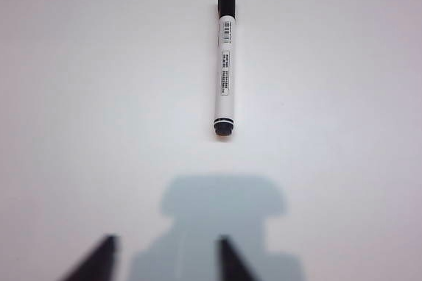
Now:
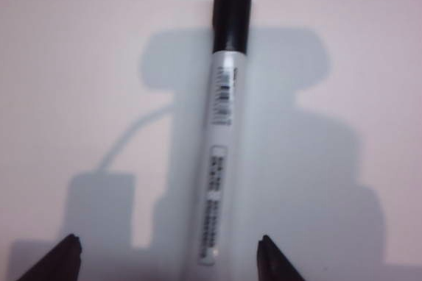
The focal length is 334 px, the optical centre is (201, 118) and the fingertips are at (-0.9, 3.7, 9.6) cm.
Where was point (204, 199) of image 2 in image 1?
[221, 71]
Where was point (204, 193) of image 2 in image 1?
[221, 69]
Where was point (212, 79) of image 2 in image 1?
[219, 29]
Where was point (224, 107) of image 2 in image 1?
[226, 36]
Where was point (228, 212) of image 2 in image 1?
[232, 76]
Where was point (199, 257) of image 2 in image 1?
[221, 92]
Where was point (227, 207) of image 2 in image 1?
[232, 74]
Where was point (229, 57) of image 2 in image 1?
[227, 17]
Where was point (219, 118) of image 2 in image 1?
[225, 40]
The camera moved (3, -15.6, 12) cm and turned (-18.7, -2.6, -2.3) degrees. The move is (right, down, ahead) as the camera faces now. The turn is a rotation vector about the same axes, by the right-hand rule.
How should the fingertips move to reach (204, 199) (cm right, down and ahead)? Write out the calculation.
Same point in image 1: (221, 71)
Lens distortion: small
Without the rotation = (221, 71) rotated by (18.7, 2.6, 2.3) degrees = (244, -49)
Parallax in y = -49 - 199 = -248 px
Pixels from centre = -49 - 118 = -167 px
Depth = (focal length · move down - pixels from centre · move ahead) / parallax = (334 · (-15.6) - (-167) · 12) / (-248) = (-5210.4 - (-2004)) / (-248) = -3206.4 / (-248) = 12.9 cm
Right of the camera = (x - centre x) · depth / focal length = (204 - 201) · 12.9 / 334 = 0.1 cm
Down from the camera = (y - centre y) · depth / focal length = (199 - 118) · 12.9 / 334 = 3.1 cm
Offset = (right, down, depth) - fingertips = (0.1, 3.1, 12.9) - (-0.9, 3.7, 9.6) = (1.0, -0.6, 3.3) cm
Between the fingers? no
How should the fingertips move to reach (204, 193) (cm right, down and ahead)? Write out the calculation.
Same point in image 1: (221, 69)
Lens distortion: small
Without the rotation = (221, 69) rotated by (18.7, 2.6, 2.3) degrees = (244, -52)
Parallax in y = -52 - 193 = -245 px
Pixels from centre = -52 - 118 = -170 px
Depth = (focal length · move down - pixels from centre · move ahead) / parallax = (334 · (-15.6) - (-170) · 12) / (-245) = (-5210.4 - (-2040)) / (-245) = -3170.4 / (-245) = 12.9 cm
Right of the camera = (x - centre x) · depth / focal length = (204 - 201) · 12.9 / 334 = 0.1 cm
Down from the camera = (y - centre y) · depth / focal length = (193 - 118) · 12.9 / 334 = 2.9 cm
Offset = (right, down, depth) - fingertips = (0.1, 2.9, 12.9) - (-0.9, 3.7, 9.6) = (1.0, -0.8, 3.3) cm
Between the fingers? no
